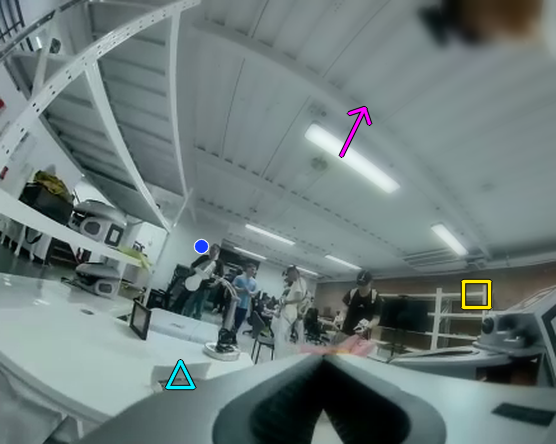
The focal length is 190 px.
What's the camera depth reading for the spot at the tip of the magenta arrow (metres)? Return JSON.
{"estimate_m": 1.59}
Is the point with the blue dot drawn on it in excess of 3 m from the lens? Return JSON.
{"estimate": true}
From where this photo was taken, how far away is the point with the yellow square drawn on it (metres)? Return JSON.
{"estimate_m": 2.22}
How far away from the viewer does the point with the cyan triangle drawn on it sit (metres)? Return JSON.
{"estimate_m": 0.37}
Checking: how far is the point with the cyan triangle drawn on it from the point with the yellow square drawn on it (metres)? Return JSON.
{"estimate_m": 4.46}
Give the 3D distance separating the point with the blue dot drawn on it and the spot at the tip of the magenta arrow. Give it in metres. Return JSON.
{"estimate_m": 4.97}
